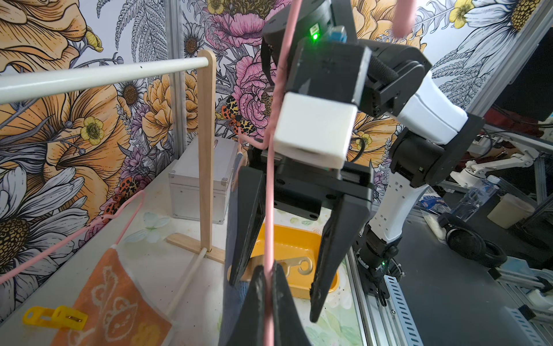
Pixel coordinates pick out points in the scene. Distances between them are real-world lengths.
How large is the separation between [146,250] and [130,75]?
48.4 centimetres

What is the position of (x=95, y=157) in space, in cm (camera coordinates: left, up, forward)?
(43.7, 2.3, 48.2)

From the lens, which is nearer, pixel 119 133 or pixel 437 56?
pixel 119 133

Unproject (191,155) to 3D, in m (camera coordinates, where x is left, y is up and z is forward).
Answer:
(0.247, 0.034, 0.605)

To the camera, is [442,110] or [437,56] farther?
[437,56]

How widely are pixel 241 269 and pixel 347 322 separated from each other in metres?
0.476

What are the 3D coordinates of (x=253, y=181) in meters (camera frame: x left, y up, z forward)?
(0.013, -0.010, 0.148)

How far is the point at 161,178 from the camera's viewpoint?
73.4 cm

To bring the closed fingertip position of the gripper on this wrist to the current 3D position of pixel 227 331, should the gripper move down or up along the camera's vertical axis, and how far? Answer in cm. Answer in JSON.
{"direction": "down", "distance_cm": 9.6}

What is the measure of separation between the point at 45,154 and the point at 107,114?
155 millimetres

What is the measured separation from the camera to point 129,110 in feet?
1.832

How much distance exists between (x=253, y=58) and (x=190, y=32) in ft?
0.741

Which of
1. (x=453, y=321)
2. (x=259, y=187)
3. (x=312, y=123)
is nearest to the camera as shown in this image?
(x=312, y=123)

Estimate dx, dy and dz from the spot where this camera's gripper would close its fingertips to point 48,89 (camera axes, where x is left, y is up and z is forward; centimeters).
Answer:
(14.1, 9.7, 2.8)

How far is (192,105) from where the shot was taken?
0.782m

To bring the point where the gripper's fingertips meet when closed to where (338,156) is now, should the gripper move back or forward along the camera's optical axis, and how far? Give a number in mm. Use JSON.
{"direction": "back", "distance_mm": 19}

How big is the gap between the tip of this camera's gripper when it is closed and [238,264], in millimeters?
49

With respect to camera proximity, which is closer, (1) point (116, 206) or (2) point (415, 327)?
(2) point (415, 327)

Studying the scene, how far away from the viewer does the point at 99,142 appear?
0.484 meters

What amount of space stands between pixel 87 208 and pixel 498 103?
1.309 meters

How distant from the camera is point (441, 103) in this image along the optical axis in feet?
0.979

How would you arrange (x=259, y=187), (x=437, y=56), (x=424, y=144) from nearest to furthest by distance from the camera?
1. (x=259, y=187)
2. (x=424, y=144)
3. (x=437, y=56)

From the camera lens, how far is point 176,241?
1.774ft

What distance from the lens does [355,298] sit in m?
0.523

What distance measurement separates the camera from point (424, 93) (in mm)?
273

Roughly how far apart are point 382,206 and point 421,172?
0.156 meters

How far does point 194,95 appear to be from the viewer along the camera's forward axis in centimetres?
76.4
